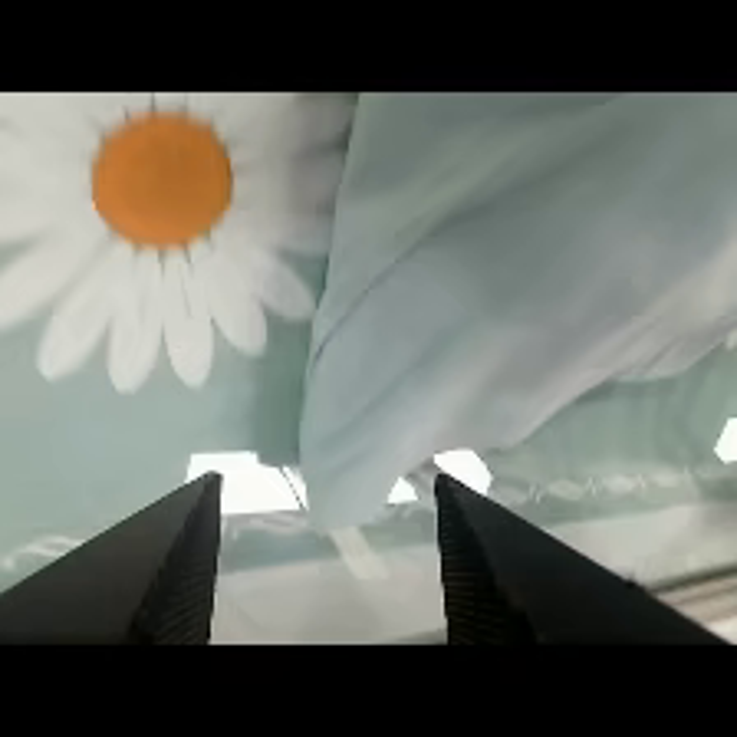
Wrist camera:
Check which of pixel (699, 426) and pixel (294, 136) is farther from the camera.
Answer: pixel (699, 426)
In terms of distance to the camera, which is greater: pixel (143, 176) or pixel (666, 228)?
Answer: pixel (666, 228)
Say the depth of pixel (126, 169). Report lengths in cm.
Answer: about 21 centimetres
Figure out whether pixel (488, 284) or pixel (287, 133) is nearer the camera.
Answer: pixel (287, 133)
